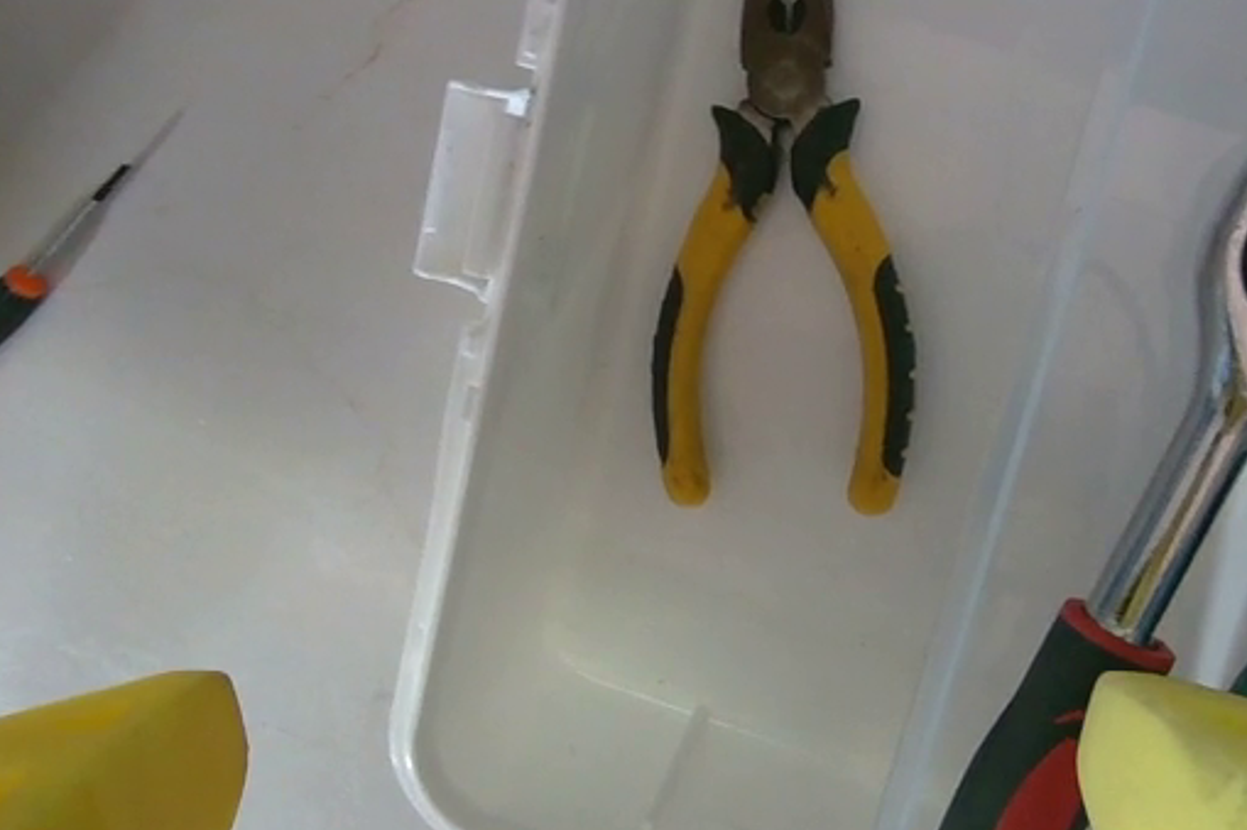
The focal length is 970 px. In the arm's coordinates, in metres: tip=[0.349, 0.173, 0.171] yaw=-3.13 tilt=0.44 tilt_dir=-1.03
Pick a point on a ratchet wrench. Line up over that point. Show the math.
Ratchet wrench: pixel (1228, 424)
Where the gripper would land: (800, 457)
Offset right in the image ≈ 0.070 m
Offset up in the image ≈ 0.022 m
Image right, in the arm's axes = (cos(yaw), sin(yaw)) = (cos(-3.13), sin(-3.13)) = (-1.000, -0.012)
Image up, in the arm's axes = (-sin(yaw), cos(yaw)) = (0.012, -1.000)
Move = offset right * image right + offset up * image up = 0.070 * (-1.000, -0.012) + 0.022 * (0.012, -1.000) = (-0.070, -0.023) m
Goal = tip + move = (0.349, 0.173) + (-0.070, -0.023) = (0.279, 0.150) m
Length of the move = sqrt((-0.070)^2 + (-0.023)^2) = 0.074 m
Already lined up (within 0.02 m)? 0.074 >= 0.02, so no
